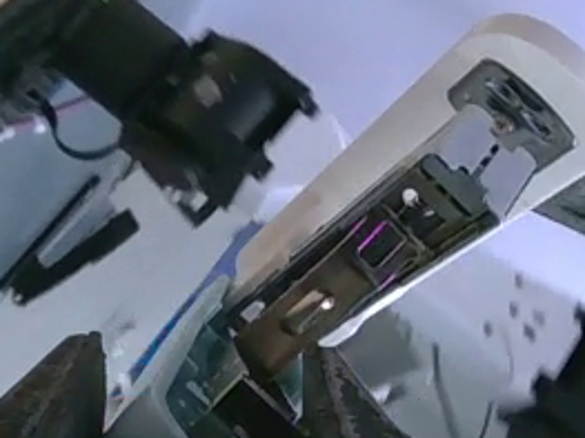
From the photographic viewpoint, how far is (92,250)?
971mm

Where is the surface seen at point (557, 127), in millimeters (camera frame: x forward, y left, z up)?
(180, -49, 17)

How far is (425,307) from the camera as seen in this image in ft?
1.781

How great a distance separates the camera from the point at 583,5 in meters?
0.730

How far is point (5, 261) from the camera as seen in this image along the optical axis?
2.964ft

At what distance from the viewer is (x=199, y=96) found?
525 mm

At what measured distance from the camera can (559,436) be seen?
19.66 inches

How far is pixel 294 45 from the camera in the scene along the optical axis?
87.5 centimetres

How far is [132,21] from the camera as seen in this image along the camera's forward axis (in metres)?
0.548

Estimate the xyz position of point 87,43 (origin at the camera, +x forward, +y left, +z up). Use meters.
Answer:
(0.543, 0.118, 0.101)

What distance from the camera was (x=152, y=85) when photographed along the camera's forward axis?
21.34 inches
